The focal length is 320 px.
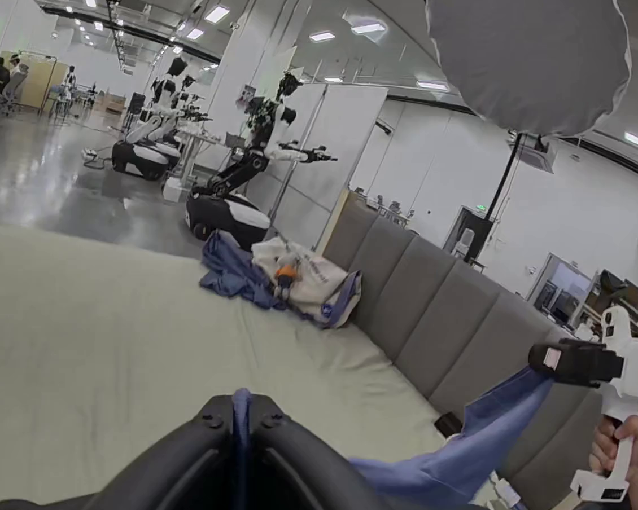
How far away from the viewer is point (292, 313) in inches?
36.67

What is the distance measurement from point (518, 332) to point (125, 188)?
344.3 centimetres

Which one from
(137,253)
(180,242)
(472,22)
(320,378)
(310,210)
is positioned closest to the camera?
(320,378)

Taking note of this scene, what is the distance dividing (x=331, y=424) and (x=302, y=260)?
1.863 ft

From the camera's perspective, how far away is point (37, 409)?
0.272 meters

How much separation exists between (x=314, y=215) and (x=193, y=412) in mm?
2751

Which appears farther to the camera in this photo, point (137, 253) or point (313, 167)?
point (313, 167)

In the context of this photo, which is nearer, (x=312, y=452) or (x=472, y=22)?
(x=312, y=452)

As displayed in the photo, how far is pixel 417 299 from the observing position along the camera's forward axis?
0.904 m

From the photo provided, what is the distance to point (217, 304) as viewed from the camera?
78.0 cm

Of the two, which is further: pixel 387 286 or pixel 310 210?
pixel 310 210

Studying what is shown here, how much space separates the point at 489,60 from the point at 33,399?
1.589m

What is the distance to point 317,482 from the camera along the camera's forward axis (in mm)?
63

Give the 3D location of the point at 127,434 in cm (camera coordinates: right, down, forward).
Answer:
(-24.5, 24.8, 33.3)

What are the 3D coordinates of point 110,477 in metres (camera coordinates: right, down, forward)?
(-0.230, 0.273, 0.263)

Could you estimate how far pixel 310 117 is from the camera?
11.227 feet

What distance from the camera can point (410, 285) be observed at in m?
0.930

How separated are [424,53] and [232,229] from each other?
7669 millimetres

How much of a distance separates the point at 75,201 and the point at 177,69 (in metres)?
2.263

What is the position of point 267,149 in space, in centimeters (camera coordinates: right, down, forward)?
(-38.1, -84.6, 244.9)

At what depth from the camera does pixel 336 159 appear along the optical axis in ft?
8.839

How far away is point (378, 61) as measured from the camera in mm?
7297

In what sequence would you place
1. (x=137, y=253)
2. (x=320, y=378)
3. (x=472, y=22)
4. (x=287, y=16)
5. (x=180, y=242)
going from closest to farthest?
(x=320, y=378) < (x=137, y=253) < (x=472, y=22) < (x=180, y=242) < (x=287, y=16)
